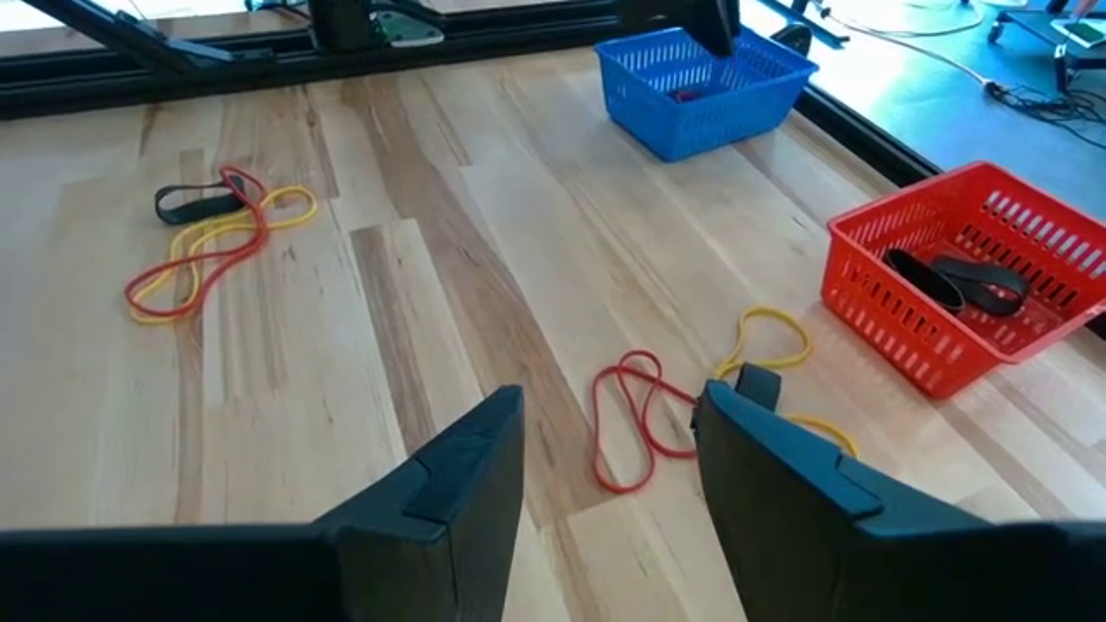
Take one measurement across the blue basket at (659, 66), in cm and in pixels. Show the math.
Real span ≈ 17.1 cm
Edges: (606, 107), (816, 65)
Span in pixels = √((816 − 606)² + (107 − 65)²) = 214 px
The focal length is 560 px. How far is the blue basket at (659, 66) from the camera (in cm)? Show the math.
Distance from the camera = focal length × real span ÷ span in pixels = 560 × 17.1 ÷ 214 = 44.7 cm
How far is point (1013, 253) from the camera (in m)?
0.357
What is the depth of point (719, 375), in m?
0.306
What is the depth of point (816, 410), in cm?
29.5
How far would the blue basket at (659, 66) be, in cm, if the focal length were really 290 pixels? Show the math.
Distance from the camera = focal length × real span ÷ span in pixels = 290 × 17.1 ÷ 214 = 23.2 cm
